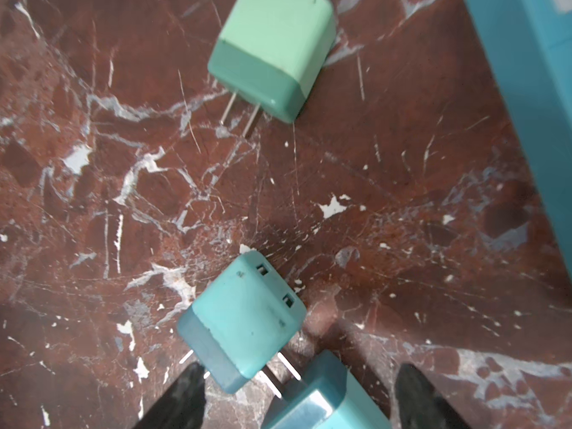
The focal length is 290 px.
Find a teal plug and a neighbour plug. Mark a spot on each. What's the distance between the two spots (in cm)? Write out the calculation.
Teal plug: pixel (330, 423), depth ≈ 11.6 cm
Neighbour plug: pixel (248, 322), depth ≈ 12.4 cm
Difference in the image plane ≈ 4.9 cm
Depth difference = 12.4 - 11.6 = 0.8 cm
Straight-line distance = √(difference in the image plane² + depth difference²) = √(4.9² + 0.8²) = 5.0 cm
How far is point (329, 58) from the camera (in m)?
0.139
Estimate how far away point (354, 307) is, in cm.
13.9
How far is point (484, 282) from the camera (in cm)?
12.6
